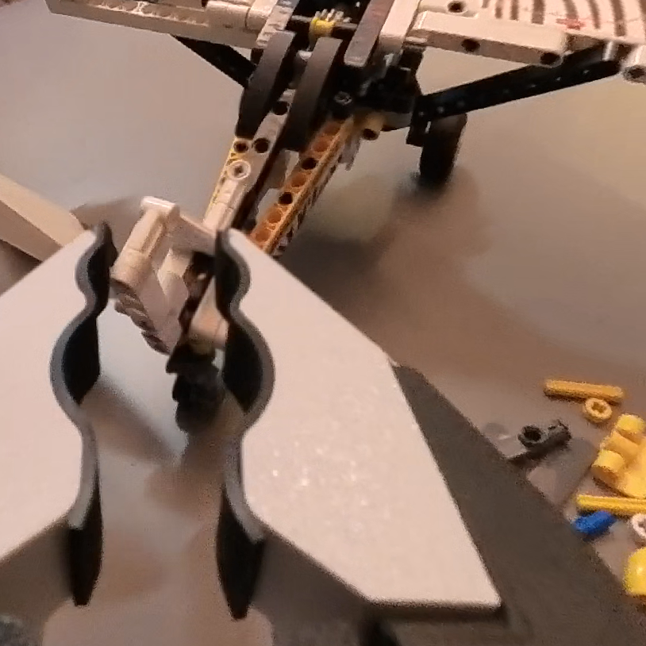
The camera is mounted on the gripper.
<question>What's the camera's distance to the spot at 379,468, in millimetres?</question>
<answer>around 82 mm</answer>
<question>Compared with the table at 640,270, is the spot at 217,574 closer to the camera?</question>
<answer>yes</answer>
<question>Depth of the spot at 584,54 from the viewer, in millimetres?</question>
<answer>around 226 mm</answer>
